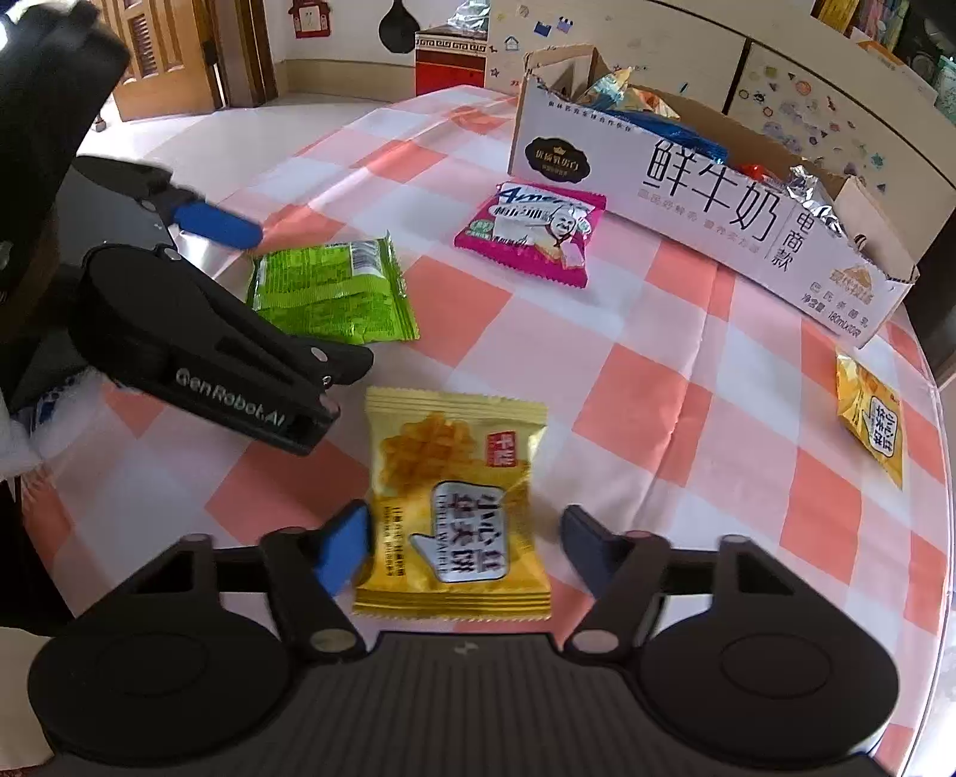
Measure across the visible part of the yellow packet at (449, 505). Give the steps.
Real span ≈ 4.9 cm
Endpoints: (369, 501), (528, 510)
Span in the image = √((528 - 369)² + (510 - 501)²) = 159 px
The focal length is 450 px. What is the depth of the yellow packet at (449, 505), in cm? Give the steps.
Depth = focal length × real span / span in the image = 450 × 4.9 / 159 = 13.9 cm
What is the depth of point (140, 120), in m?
1.090
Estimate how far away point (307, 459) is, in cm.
16.8
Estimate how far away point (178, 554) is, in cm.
7.3
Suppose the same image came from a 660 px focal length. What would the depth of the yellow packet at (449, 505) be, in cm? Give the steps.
Depth = focal length × real span / span in the image = 660 × 4.9 / 159 = 20.3 cm
